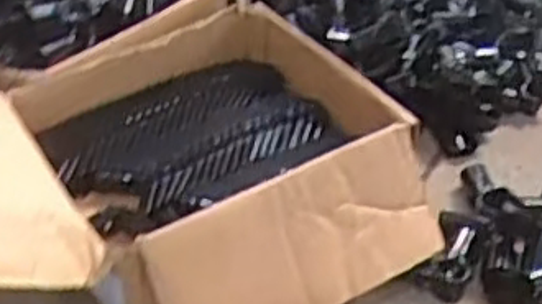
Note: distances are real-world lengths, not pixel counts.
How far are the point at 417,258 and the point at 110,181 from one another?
322 millimetres

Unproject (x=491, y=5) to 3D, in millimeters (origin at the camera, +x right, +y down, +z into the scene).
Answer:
(301, -199, 1300)

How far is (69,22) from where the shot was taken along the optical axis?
107.4cm

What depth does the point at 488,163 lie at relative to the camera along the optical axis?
108.4 centimetres

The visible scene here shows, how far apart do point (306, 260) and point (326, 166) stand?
9.2cm

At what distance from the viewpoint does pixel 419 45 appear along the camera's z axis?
117.7cm

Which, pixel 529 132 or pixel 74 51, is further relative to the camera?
pixel 529 132

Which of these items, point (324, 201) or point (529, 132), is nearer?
point (324, 201)

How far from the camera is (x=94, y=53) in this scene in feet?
3.363

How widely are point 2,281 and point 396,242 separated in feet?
1.251

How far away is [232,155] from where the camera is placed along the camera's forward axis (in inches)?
39.35

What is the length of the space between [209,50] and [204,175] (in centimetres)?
19.0

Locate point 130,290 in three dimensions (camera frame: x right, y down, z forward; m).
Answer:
(-0.124, 0.122, 0.828)

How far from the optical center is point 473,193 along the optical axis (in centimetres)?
104.4

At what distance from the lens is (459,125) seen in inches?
44.33

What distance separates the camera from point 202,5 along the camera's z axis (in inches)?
42.11

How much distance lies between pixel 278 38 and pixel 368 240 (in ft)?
1.000

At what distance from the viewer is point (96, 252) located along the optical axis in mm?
817

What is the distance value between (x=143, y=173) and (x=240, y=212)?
18.6 cm

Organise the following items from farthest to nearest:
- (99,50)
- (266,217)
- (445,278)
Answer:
(99,50)
(445,278)
(266,217)

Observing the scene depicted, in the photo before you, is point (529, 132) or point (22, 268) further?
point (529, 132)

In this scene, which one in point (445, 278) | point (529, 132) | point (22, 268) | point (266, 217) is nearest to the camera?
point (22, 268)

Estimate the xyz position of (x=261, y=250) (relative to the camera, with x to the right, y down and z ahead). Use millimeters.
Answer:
(-8, 87, 833)
